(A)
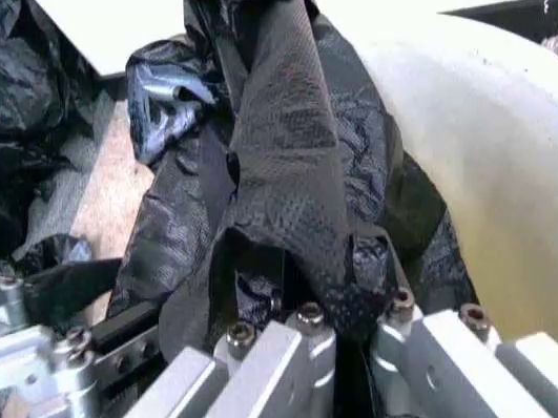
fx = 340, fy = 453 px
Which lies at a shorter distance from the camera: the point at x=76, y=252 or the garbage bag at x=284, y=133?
the garbage bag at x=284, y=133
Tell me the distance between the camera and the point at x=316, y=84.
139 millimetres
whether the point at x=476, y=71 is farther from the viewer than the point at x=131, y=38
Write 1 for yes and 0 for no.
0
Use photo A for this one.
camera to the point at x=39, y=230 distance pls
692 millimetres
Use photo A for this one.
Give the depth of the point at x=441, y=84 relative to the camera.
178 millimetres
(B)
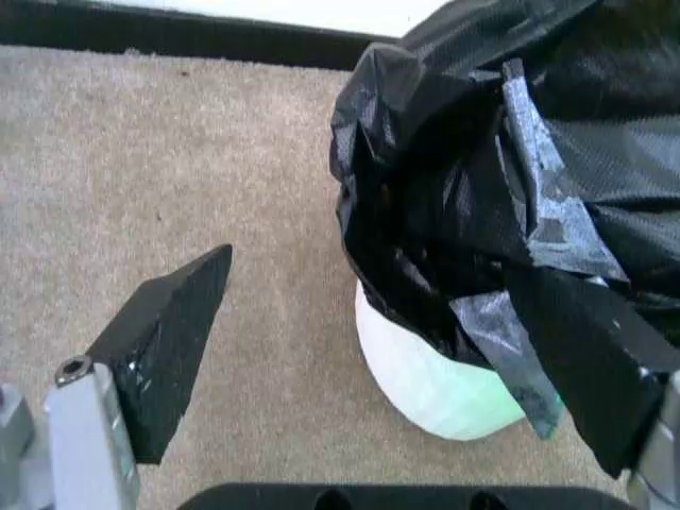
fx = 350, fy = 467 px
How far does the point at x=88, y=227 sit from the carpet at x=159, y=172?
93 millimetres
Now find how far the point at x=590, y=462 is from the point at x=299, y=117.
508 millimetres
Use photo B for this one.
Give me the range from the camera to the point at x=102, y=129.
429 millimetres
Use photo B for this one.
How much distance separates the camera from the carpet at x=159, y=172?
425 millimetres
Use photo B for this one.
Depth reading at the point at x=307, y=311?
392 millimetres
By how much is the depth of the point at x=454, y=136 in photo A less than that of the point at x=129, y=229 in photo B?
193 millimetres
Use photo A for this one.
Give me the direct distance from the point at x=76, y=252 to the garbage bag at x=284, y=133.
575 millimetres
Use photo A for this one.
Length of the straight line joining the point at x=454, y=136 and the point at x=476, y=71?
32 millimetres
